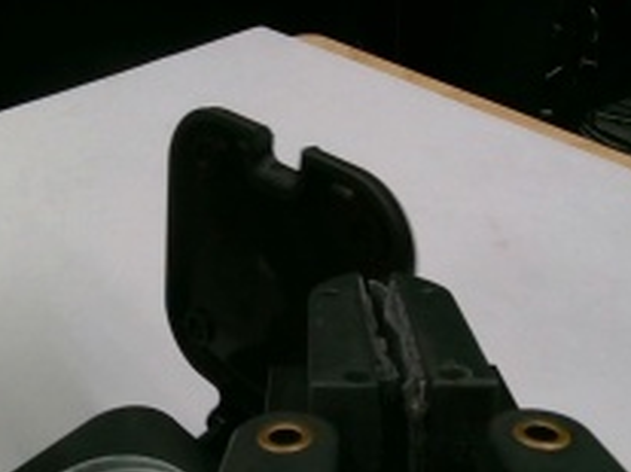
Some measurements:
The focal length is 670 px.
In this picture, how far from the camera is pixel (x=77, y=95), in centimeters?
Roughly 53 centimeters
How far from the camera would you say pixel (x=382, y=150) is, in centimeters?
Roughly 45 centimeters
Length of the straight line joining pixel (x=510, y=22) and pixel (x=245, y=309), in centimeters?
Roughly 167 centimeters
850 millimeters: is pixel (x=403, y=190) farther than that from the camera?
Nope
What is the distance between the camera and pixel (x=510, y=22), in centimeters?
Roughly 167 centimeters
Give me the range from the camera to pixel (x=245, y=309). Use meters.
Roughly 0.16 meters
